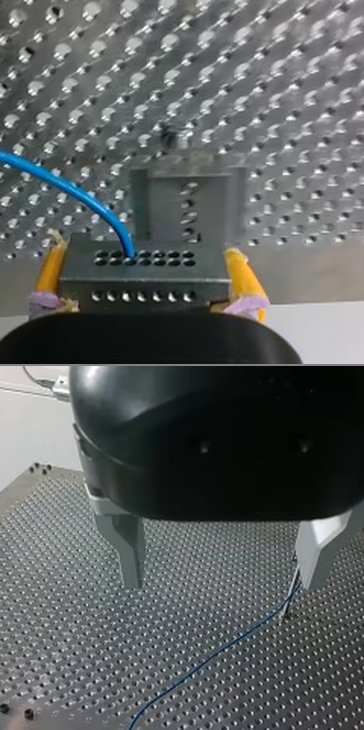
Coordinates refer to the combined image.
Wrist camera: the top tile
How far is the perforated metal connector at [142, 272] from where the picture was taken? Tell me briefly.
11.4 cm, roughly.
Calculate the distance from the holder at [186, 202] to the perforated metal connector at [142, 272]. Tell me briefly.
Roughly 7.0 cm in a straight line.
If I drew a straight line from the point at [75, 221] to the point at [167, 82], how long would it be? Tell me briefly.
Estimated: 12.1 cm.
